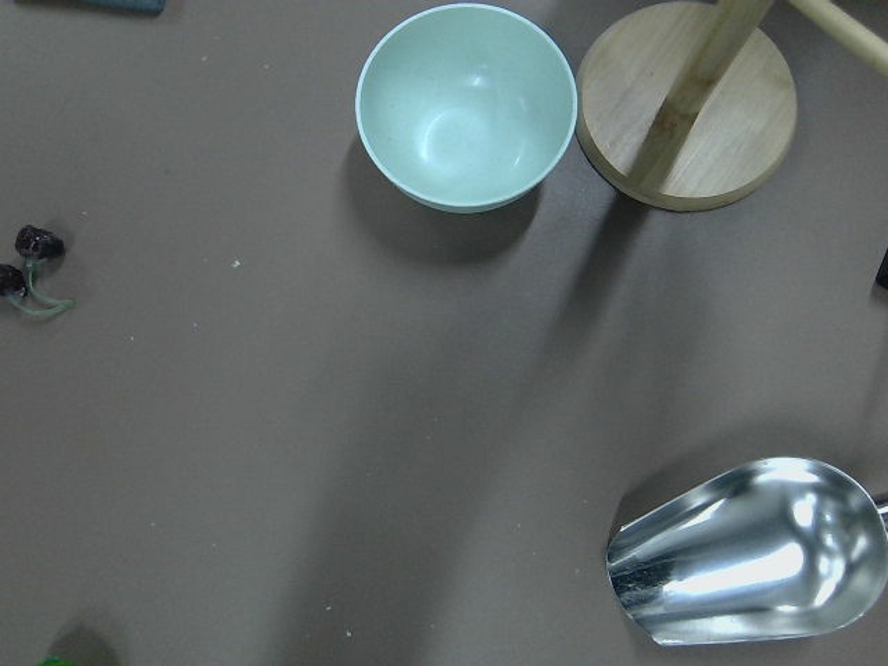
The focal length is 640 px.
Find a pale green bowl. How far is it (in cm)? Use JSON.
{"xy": [466, 97], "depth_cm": 43.7}
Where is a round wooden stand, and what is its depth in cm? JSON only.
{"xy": [686, 124], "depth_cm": 43.0}
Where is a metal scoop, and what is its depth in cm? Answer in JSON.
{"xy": [772, 551], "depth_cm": 37.4}
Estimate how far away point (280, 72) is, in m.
0.46
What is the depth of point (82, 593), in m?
0.40
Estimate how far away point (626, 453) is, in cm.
40.4
